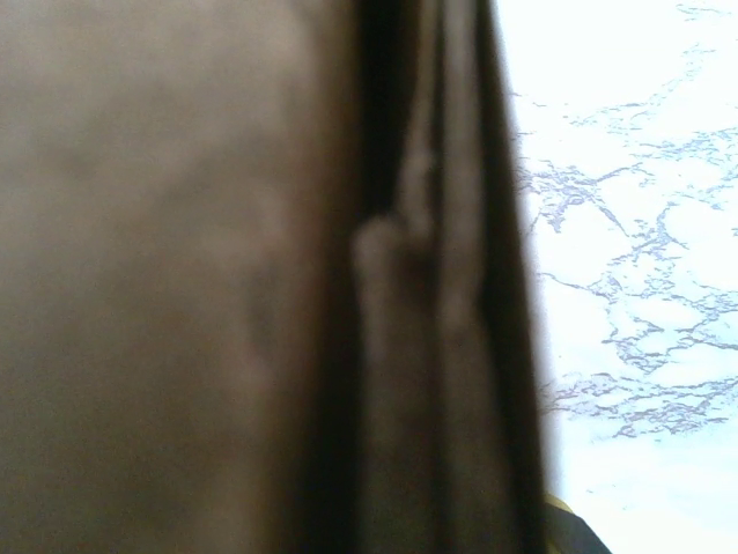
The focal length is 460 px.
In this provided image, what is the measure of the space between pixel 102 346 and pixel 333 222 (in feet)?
0.328

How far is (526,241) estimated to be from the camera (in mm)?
184

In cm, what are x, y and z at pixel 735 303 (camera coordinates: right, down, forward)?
(14.0, 1.0, 17.3)

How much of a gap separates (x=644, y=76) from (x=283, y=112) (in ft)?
0.544

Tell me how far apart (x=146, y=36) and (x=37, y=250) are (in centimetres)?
11.7

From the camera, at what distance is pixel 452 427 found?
6.06 inches

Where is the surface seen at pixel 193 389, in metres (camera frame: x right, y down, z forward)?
(-0.063, 0.040, 0.162)

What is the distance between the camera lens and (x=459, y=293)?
17.6cm

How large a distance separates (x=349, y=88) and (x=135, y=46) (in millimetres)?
109

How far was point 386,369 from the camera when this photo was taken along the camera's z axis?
0.531 ft

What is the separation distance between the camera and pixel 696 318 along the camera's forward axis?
0.562ft

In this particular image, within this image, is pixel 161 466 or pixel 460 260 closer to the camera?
pixel 161 466

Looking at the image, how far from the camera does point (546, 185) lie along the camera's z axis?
19.2 cm

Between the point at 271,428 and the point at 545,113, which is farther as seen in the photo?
the point at 545,113

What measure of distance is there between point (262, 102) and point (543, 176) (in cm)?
12.9

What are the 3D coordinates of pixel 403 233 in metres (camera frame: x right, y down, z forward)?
(0.014, -0.018, 0.186)

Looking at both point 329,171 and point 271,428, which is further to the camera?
point 329,171

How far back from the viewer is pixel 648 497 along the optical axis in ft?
0.500

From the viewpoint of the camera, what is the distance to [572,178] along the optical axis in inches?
7.58

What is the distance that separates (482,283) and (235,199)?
10.9cm

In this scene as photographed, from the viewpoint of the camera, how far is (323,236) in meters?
0.187
